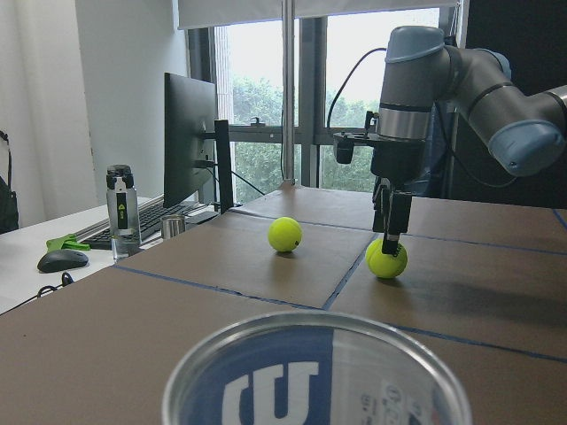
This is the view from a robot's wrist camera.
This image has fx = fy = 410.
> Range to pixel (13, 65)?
221.4cm.
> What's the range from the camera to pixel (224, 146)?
121.2cm.
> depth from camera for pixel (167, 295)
62.4cm.
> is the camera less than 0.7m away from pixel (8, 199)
no
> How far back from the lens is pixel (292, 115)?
The camera is 135.9cm from pixel (292, 115).
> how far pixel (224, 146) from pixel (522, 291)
It comes to 85.4cm.
